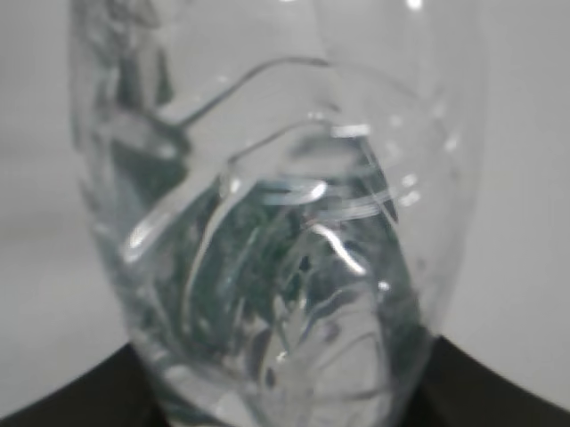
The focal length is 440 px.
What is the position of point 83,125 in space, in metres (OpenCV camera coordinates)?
(-0.148, -0.053, 0.320)

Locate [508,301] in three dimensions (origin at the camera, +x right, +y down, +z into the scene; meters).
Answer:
(0.184, 0.086, 0.365)

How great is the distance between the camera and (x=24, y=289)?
268 millimetres

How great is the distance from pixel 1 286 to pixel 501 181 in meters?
0.36

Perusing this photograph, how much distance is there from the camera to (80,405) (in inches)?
2.49

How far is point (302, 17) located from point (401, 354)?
0.34 metres

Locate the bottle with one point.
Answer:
(277, 231)

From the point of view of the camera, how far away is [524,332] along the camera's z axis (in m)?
0.36

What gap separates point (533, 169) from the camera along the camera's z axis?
1.137ft

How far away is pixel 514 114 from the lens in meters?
0.35

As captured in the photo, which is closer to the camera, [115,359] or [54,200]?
[115,359]

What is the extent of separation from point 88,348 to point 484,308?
0.31m

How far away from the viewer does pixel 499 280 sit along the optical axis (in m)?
0.37

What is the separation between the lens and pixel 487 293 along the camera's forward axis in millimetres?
369

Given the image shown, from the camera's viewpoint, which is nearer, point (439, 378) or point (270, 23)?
point (439, 378)

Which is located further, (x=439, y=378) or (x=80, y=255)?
(x=80, y=255)

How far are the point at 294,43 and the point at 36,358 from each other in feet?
0.96

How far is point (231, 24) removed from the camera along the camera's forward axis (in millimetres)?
362
